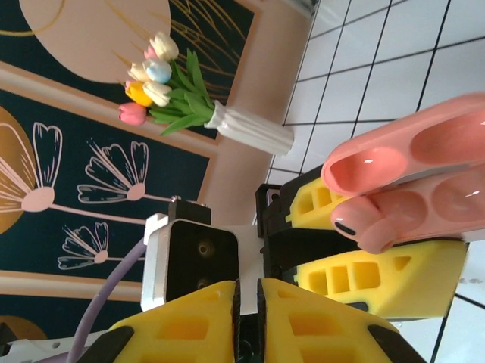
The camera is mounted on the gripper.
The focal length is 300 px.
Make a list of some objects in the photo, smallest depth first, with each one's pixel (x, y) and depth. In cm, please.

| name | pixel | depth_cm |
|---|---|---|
| tulip bouquet | [158, 87] | 45.6 |
| white vase | [245, 127] | 55.9 |

